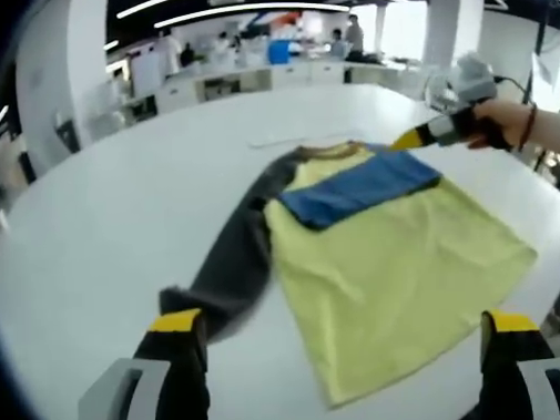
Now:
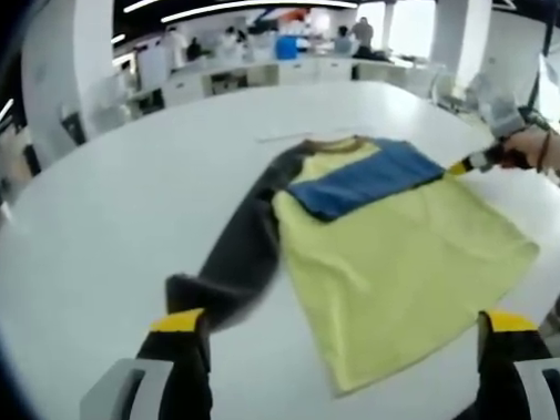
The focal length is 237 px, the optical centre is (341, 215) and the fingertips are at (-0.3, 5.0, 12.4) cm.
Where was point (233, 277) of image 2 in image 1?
[226, 287]
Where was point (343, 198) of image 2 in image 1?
[335, 207]
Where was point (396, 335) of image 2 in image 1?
[389, 345]
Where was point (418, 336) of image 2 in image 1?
[412, 346]
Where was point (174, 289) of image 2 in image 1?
[168, 301]
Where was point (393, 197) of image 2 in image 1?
[386, 205]
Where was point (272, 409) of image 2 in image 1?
[266, 419]
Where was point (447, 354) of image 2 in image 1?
[441, 365]
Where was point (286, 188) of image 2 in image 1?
[278, 197]
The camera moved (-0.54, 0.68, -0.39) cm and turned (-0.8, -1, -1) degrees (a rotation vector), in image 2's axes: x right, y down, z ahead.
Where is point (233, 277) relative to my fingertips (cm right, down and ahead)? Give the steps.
Match in image 1: (226, 287)
Lens distortion: too large to triangulate
Depth ≈ 23.3 cm
Right of the camera ≈ -11.8 cm
Down from the camera ≈ 6.7 cm
Offset = (right, down, depth) − fingertips = (-11.8, 6.7, 23.3) − (-0.3, 5.0, 12.4) = (-11.5, 1.7, 10.9) cm
Would the fingertips close on that exact spot? no
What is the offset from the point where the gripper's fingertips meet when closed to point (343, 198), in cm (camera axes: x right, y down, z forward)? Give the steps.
Match in image 1: (335, 207)
Lens distortion: small
Without the rotation = (335, 207) rotated by (0.8, 1, 1) degrees = (339, 204)
Shift in y = 204 − 198 = 6 px, too small to triangulate
Depth ≈ 34.1 cm
Right of the camera = (x − centre x) × depth ÷ focal length = (343 − 341) × 34.1 ÷ 237 = 0.3 cm
Down from the camera = (y − centre y) × depth ÷ focal length = (198 − 215) × 34.1 ÷ 237 = -2.4 cm
Offset = (right, down, depth) − fingertips = (0.3, -2.4, 34.1) − (-0.3, 5.0, 12.4) = (0.6, -7.4, 21.7) cm
Would the fingertips close on that exact spot? no
